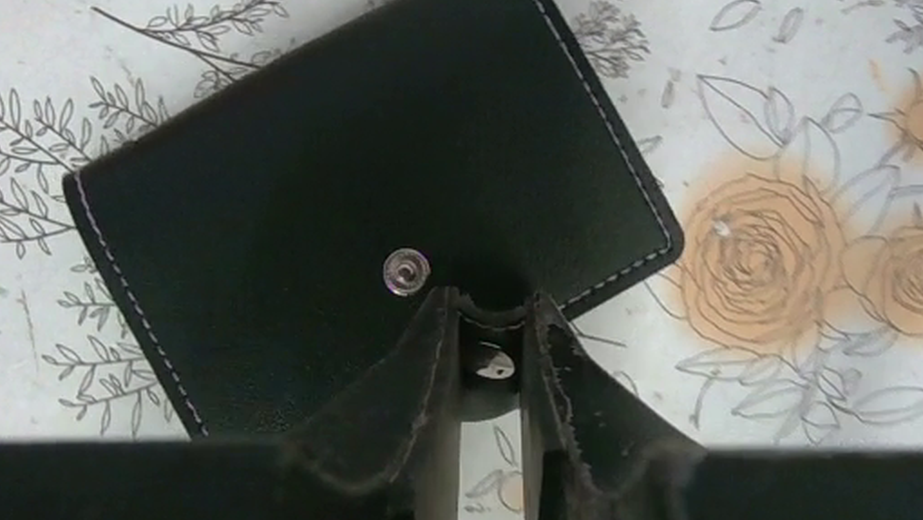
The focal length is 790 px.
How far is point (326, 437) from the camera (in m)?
0.08
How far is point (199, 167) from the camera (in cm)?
15.2
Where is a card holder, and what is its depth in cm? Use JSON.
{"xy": [413, 162], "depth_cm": 15.2}
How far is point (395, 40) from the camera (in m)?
0.15
